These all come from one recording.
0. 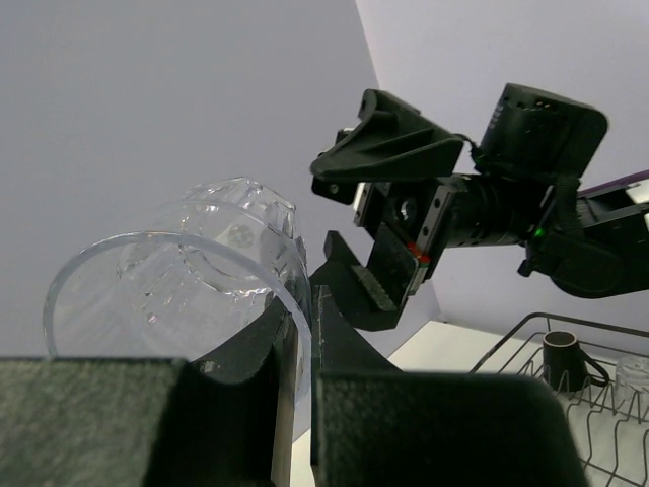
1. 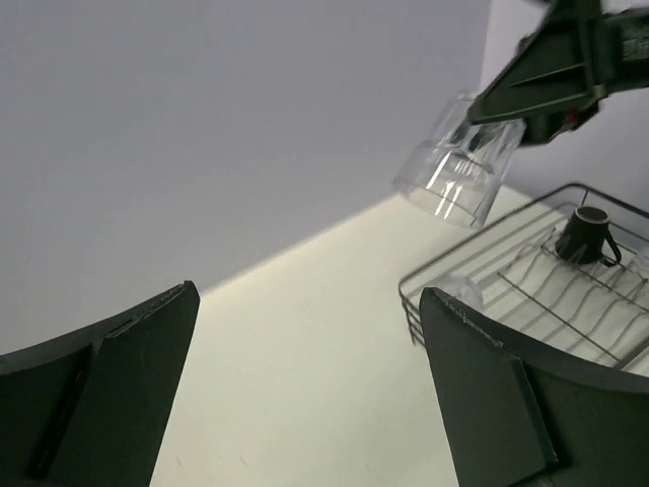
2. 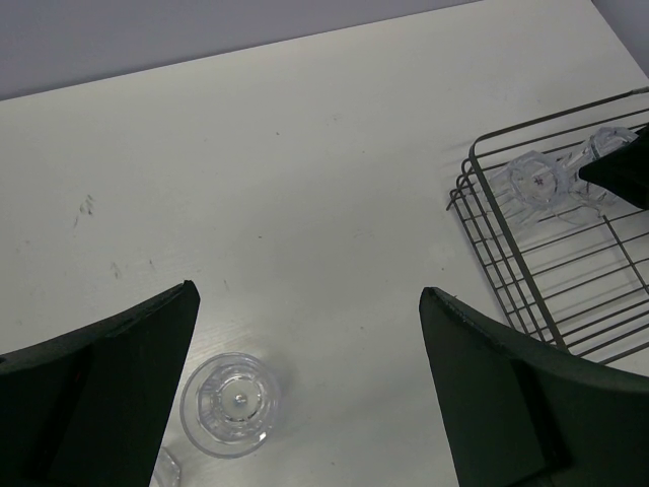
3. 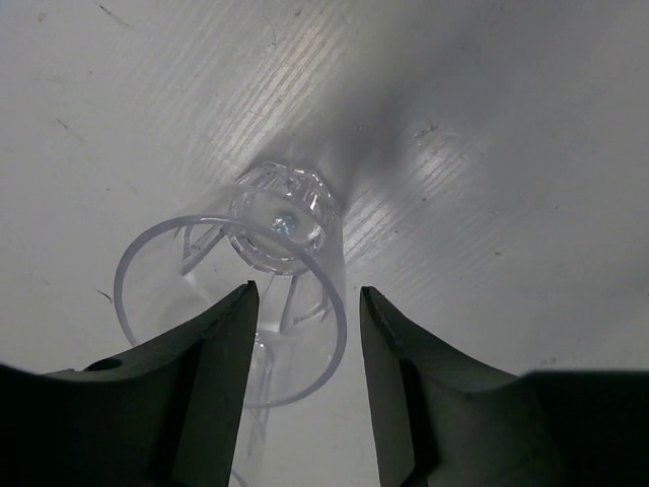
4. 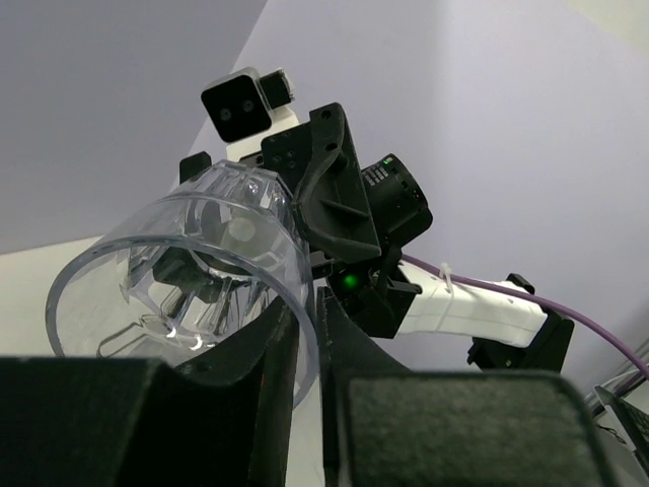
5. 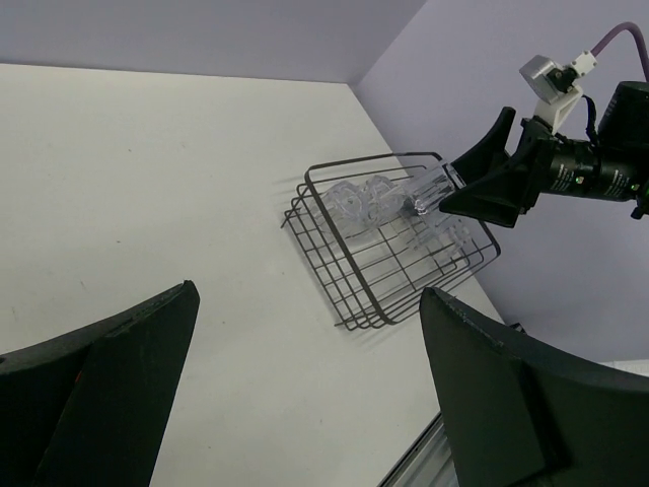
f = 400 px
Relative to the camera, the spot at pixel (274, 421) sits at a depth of 0.478 meters.
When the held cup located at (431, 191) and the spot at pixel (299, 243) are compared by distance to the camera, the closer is the held cup located at (431, 191).
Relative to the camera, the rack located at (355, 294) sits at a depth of 0.597 meters.
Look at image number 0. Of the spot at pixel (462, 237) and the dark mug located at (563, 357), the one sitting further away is the dark mug located at (563, 357).
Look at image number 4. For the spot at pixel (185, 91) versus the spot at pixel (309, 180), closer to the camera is the spot at pixel (309, 180).
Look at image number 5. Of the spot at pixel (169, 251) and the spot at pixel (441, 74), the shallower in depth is the spot at pixel (169, 251).
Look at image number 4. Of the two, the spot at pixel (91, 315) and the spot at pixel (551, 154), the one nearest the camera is the spot at pixel (91, 315).
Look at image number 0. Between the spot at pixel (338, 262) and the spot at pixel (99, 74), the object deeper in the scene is the spot at pixel (99, 74).
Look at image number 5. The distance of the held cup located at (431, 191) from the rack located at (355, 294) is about 0.202 meters.
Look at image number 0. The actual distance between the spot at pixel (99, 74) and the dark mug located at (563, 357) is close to 0.813 meters.
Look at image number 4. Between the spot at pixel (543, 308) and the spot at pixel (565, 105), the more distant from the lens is the spot at pixel (565, 105).
